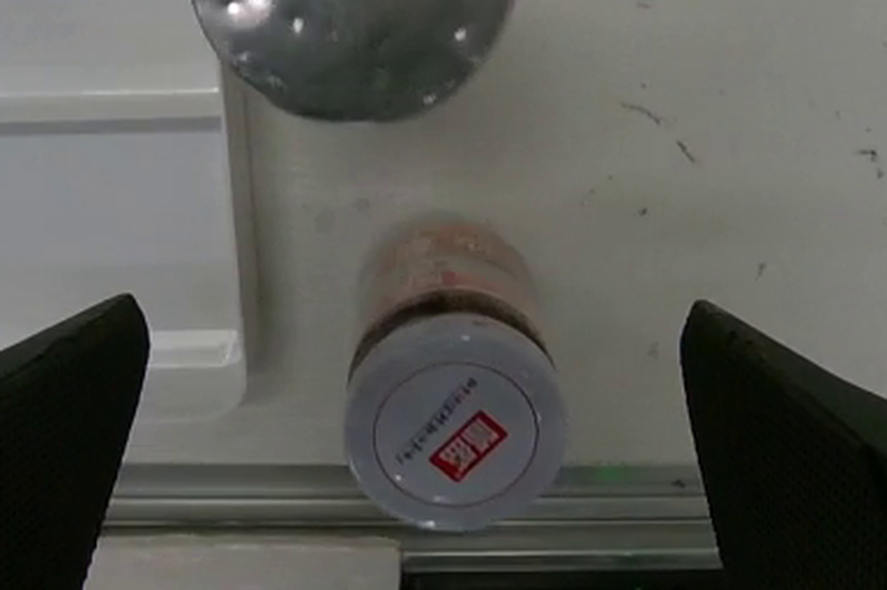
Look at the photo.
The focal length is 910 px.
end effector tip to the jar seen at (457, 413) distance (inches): 4
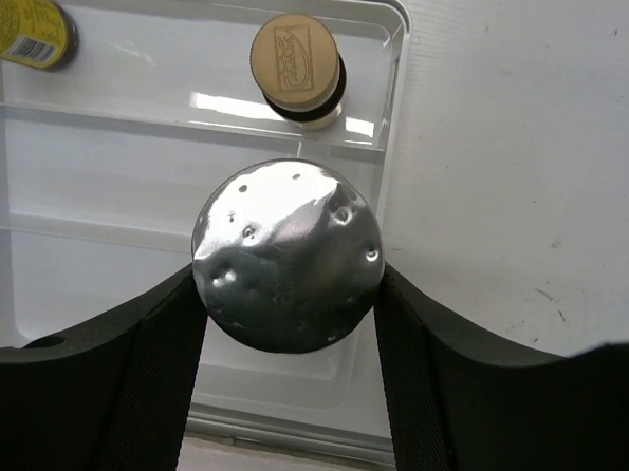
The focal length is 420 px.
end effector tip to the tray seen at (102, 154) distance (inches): 8
